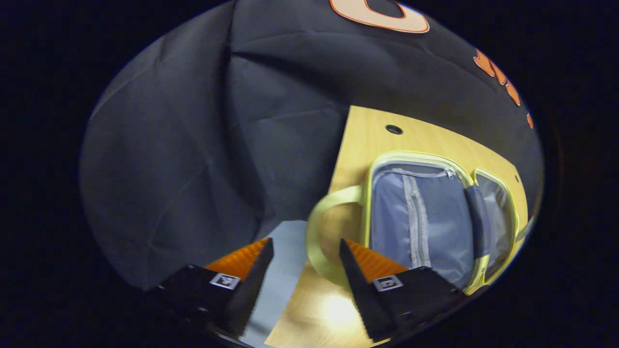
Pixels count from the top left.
Prompt: Farther one, the suitcase at column 425, row 217 or the wooden table at column 377, row 140?
Response: wooden table

Prompt: what is distance of the black cloth wall at column 193, row 145 to the camera
[centimeters] Digits only.
Response: 36.7

Prompt: Now determine: the spot at pixel column 337, row 255 or the spot at pixel column 419, row 84, which is farther from the camera?
Response: spot at pixel column 419, row 84

